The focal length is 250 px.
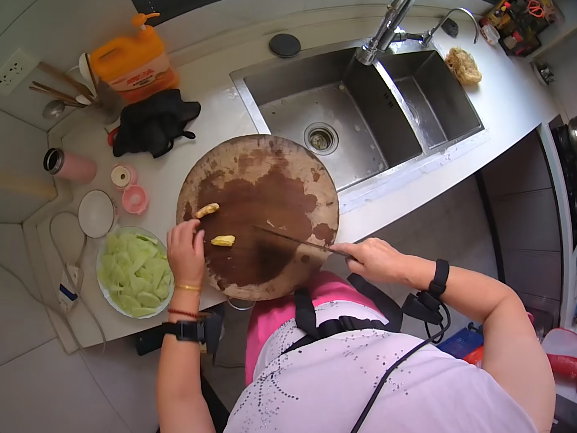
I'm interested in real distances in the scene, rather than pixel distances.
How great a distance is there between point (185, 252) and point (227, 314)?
96.5 cm

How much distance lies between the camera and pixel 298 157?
0.52 metres

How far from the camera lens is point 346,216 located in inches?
22.32

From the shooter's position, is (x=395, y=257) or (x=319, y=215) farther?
(x=319, y=215)

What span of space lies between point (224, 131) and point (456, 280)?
54.4 cm

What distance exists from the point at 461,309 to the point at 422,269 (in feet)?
0.33

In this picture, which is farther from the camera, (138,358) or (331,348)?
(138,358)

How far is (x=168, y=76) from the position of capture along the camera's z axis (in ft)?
1.53

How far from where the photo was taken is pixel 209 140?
0.54m

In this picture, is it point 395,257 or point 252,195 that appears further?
point 252,195

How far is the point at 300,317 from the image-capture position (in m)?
0.35

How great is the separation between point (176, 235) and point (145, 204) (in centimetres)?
16.3

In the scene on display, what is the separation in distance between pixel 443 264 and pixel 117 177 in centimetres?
67.5

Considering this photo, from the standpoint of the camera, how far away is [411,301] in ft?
1.14

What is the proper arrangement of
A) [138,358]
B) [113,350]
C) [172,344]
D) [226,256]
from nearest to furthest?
[172,344] → [226,256] → [113,350] → [138,358]

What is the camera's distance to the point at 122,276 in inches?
17.21

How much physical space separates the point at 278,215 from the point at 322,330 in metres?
0.26

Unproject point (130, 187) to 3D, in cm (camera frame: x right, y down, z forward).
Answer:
(-34.8, -6.5, 48.4)

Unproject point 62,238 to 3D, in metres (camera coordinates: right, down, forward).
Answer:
(-0.575, 0.057, 0.458)

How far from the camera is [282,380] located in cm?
24.6

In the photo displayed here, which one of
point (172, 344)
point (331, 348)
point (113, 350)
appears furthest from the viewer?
point (113, 350)

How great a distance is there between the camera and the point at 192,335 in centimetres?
36.4

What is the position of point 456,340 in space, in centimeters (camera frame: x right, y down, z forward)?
(118.9, 83.8, 131.1)
